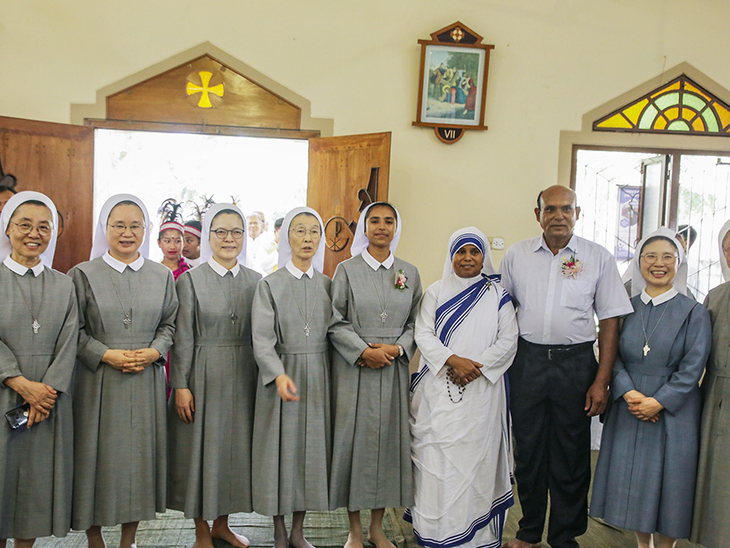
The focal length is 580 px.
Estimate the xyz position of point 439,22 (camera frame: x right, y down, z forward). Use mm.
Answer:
(704, -2369, 5513)

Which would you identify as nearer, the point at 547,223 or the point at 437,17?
the point at 547,223

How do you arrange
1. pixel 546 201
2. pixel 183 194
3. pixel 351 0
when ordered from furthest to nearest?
1. pixel 183 194
2. pixel 351 0
3. pixel 546 201

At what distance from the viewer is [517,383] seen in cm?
344

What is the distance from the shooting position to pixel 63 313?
2.84 metres

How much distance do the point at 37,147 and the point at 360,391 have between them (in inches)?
145

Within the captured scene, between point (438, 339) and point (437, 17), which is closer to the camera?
point (438, 339)

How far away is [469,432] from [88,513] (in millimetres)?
2005

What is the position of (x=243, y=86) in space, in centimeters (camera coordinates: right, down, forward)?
(-113, -174, 540)

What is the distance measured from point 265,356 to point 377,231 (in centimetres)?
96

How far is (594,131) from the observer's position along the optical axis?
571cm

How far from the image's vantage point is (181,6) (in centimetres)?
528

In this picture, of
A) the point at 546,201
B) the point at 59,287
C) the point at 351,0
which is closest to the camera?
the point at 59,287

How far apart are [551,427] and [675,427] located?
0.64 m

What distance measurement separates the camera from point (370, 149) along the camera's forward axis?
204 inches

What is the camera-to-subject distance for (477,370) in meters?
3.17

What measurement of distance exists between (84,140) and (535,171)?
417cm

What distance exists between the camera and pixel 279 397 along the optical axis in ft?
10.2

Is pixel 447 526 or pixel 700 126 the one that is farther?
pixel 700 126

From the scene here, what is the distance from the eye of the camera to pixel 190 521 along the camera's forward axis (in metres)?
3.77

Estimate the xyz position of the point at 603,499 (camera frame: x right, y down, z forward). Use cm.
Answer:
(131, 125, 324)

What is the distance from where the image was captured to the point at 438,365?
319cm

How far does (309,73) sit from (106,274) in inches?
125
